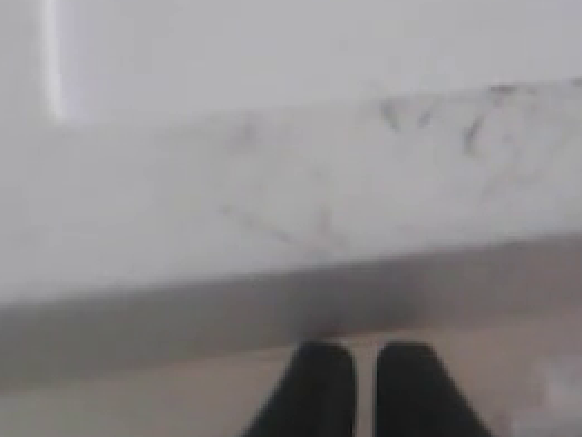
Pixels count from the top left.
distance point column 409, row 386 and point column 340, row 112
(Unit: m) 0.030 metres.
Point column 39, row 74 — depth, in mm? 114 millimetres.
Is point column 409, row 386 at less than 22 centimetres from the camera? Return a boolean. True
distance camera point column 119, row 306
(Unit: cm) 10.9 centimetres.
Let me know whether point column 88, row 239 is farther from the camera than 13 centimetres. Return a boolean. False
